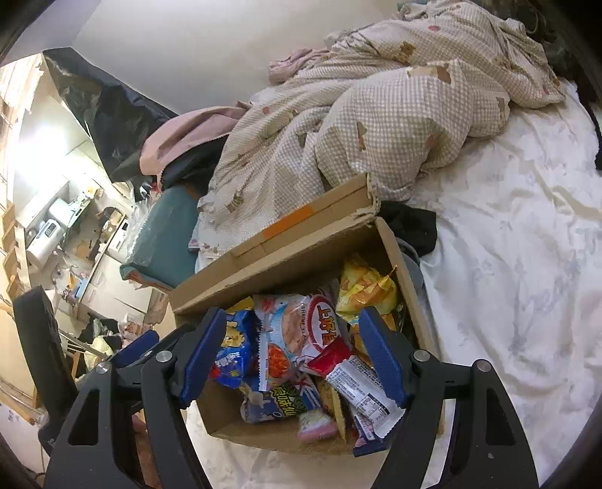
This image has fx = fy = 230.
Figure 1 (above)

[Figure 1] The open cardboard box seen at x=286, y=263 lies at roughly 19.7 cm from the camera.
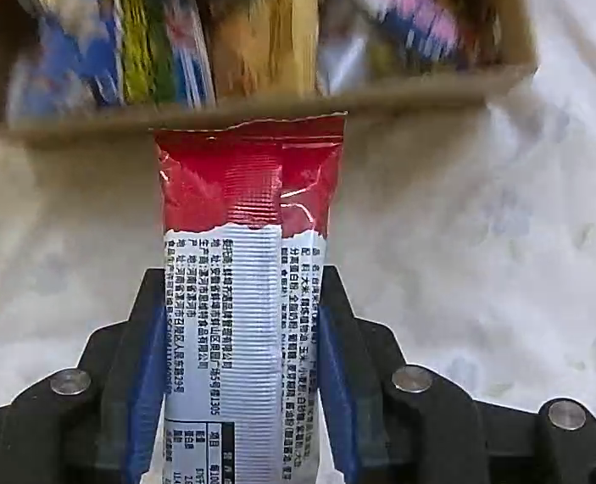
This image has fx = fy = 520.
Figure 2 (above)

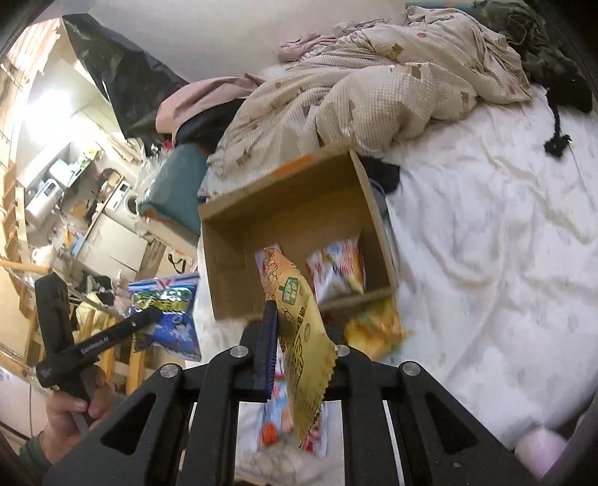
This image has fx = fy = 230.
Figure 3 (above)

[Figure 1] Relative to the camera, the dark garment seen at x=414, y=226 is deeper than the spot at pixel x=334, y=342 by 6.1 cm.
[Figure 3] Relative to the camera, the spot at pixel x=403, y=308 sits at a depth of 28.2 cm.
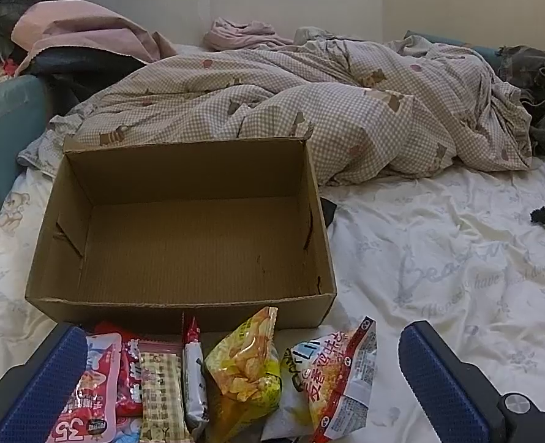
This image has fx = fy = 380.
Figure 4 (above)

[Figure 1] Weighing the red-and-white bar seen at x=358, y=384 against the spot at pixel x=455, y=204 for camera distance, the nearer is the red-and-white bar seen at x=358, y=384.
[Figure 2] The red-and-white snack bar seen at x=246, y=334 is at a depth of 10.5 cm.
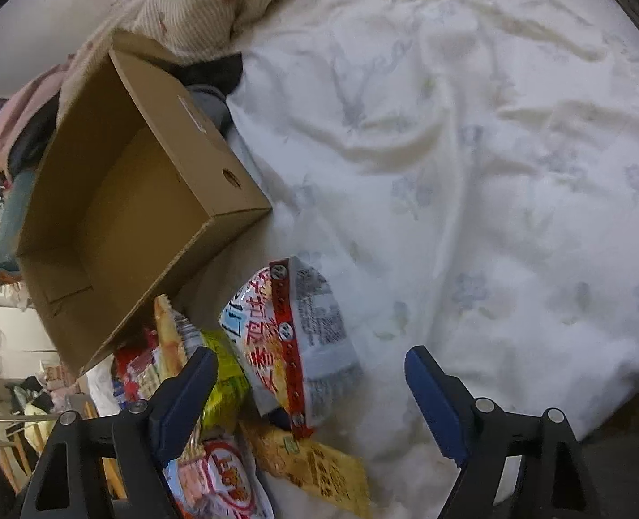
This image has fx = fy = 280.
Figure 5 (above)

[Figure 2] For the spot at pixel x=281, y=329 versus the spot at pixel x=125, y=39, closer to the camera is the spot at pixel x=281, y=329.
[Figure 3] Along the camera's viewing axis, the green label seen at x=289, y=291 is 10.6 cm out.
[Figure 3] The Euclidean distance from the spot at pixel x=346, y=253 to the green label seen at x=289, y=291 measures 22.2 cm.
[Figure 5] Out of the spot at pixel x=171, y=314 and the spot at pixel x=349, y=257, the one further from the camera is the spot at pixel x=349, y=257.
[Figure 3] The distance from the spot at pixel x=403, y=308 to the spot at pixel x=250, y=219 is 31.0 cm.
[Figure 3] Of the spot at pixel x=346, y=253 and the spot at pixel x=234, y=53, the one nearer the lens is the spot at pixel x=346, y=253.
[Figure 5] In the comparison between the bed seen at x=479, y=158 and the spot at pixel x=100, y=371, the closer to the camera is the bed seen at x=479, y=158.
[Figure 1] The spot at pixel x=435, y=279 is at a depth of 24.1 cm.
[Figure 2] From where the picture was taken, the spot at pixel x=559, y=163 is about 23.3 cm away.
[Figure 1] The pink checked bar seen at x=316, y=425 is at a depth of 18.7 cm.
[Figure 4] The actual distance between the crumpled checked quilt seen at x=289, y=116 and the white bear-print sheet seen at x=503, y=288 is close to 43.3 cm.
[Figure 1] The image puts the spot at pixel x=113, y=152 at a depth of 77.3 cm.
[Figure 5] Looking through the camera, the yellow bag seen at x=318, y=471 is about 13.6 cm away.
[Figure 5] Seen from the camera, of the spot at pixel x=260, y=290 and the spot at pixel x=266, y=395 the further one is the spot at pixel x=266, y=395.
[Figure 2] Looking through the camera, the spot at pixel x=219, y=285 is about 10.5 cm away.
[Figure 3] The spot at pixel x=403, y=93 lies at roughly 32.1 cm from the camera.
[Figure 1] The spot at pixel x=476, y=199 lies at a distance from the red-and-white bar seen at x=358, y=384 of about 27.9 cm.
